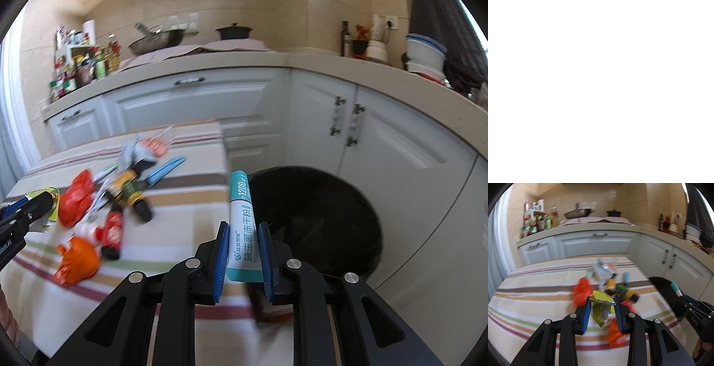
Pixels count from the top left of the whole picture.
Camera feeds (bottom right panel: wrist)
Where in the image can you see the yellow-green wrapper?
(602, 303)

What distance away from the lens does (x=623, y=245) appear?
2.530ft

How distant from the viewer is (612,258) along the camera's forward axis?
0.43 m

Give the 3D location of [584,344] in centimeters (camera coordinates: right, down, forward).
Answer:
(-3.4, 12.6, 12.3)

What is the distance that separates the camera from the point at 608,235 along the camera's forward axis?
684mm

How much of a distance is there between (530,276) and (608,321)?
0.38m

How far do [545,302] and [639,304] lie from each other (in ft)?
0.84

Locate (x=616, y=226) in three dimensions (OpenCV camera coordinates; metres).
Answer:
(0.125, -0.434, 0.639)

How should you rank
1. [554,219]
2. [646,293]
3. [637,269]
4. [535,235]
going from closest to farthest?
[646,293], [637,269], [535,235], [554,219]

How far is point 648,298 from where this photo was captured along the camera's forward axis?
0.708ft

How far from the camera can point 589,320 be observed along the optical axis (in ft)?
0.56

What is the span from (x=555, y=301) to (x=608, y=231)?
0.68m

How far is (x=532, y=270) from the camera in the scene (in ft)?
1.11

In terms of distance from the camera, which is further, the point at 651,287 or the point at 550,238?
the point at 550,238

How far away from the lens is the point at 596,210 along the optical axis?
0.95m

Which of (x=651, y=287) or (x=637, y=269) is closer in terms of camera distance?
(x=651, y=287)

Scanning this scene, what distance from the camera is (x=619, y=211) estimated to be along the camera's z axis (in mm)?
779

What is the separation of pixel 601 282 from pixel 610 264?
93 mm
